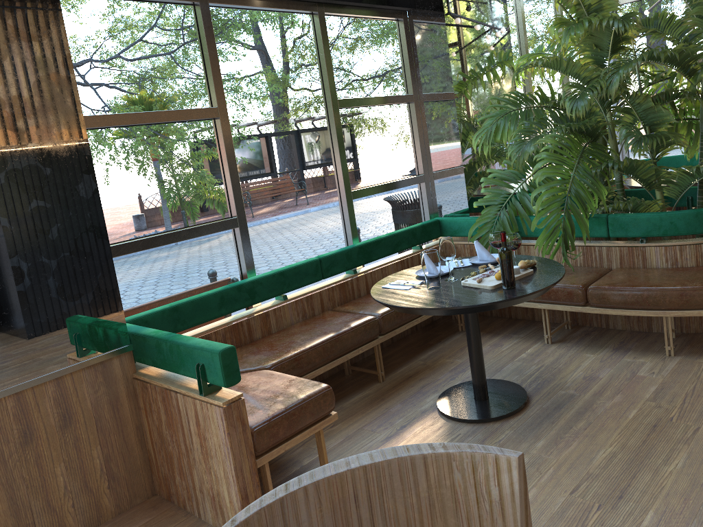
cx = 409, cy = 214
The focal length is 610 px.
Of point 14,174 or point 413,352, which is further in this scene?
point 413,352

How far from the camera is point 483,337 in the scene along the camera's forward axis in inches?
182

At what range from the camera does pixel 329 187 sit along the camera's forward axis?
4565 mm

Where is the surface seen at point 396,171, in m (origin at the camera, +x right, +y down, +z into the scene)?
(-0.11, -0.36, 5.15)

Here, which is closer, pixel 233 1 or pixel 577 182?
pixel 233 1

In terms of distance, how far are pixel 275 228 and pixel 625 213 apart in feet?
7.97

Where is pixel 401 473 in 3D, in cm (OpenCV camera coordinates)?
(-1, 40, 94)

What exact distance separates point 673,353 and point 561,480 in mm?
1534

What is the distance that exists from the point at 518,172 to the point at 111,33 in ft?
9.93

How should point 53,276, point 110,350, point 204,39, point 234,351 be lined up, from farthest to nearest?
point 204,39
point 110,350
point 53,276
point 234,351

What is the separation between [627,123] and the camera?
424 centimetres

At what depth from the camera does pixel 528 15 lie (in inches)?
272

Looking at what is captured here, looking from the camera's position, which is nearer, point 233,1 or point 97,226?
point 97,226

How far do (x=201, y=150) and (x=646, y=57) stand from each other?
9.64 feet

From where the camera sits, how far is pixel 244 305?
3741mm

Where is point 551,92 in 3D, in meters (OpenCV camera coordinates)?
(1.20, -1.04, 5.15)

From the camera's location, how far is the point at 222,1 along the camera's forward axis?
3.83 m

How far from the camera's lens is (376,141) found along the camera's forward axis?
4.97 meters

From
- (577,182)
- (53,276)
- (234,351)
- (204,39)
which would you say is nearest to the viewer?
(234,351)

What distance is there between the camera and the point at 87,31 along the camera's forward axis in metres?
3.27

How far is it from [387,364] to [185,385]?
1858 millimetres

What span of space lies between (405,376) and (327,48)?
2420 millimetres

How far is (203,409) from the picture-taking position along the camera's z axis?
2570 millimetres
